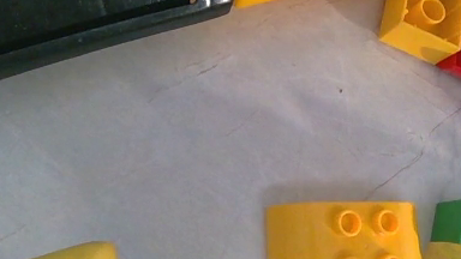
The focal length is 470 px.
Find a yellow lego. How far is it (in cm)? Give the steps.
Position in the image: (328, 246)
Edge pixels: (268, 250), (419, 246)
Apparent size = sqrt((419 - 268)**2 + (250 - 246)**2) = 151 px
Real size ~ 5.8 cm
Distance = focal length * real size / apparent size = 470 * 5.8 / 151 = 18.1 cm
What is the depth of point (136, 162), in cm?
17.4
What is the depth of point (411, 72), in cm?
22.7
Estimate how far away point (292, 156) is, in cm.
19.4
